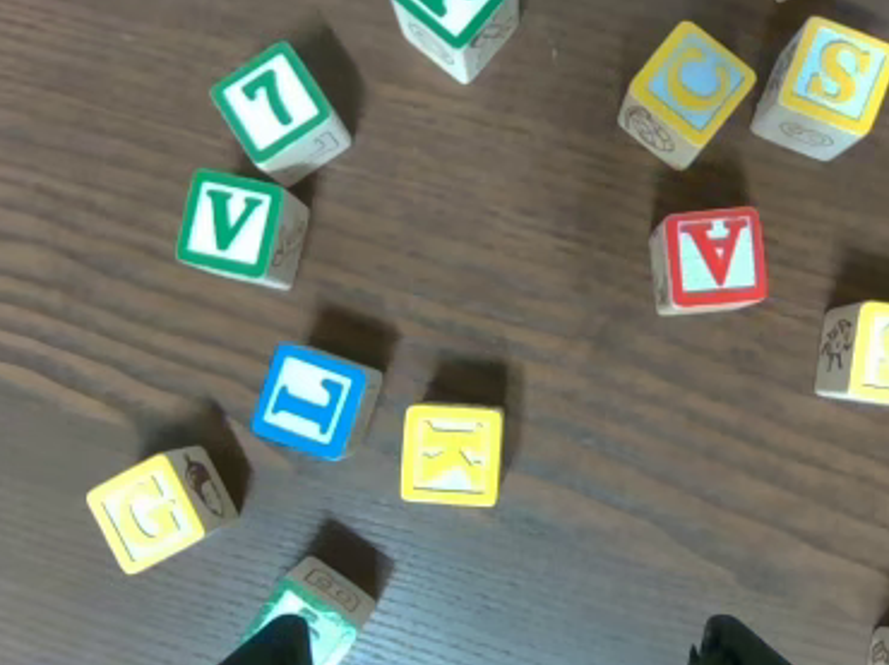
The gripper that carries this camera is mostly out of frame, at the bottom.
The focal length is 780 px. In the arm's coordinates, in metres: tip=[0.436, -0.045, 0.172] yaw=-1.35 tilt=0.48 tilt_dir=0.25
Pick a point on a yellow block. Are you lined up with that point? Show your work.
Yellow block: pixel (450, 459)
Where the gripper would land: (499, 504)
Gap right in the image ≈ -0.015 m
Gap up in the image ≈ 0.014 m
Image right, in the arm's axes = (cos(yaw), sin(yaw)) = (cos(-1.35), sin(-1.35)) = (0.219, -0.976)
Image up, in the arm's axes = (-sin(yaw), cos(yaw)) = (0.976, 0.219)
Move = gap right * image right + gap up * image up = -0.015 * (0.219, -0.976) + 0.014 * (0.976, 0.219) = (0.010, 0.018) m
Goal = tip + move = (0.436, -0.045) + (0.010, 0.018) = (0.446, -0.027) m
Distance to move = sqrt(0.010^2 + 0.018^2) = 0.021 m
Lined up (within 0.02 m)? 0.021 >= 0.02, so no
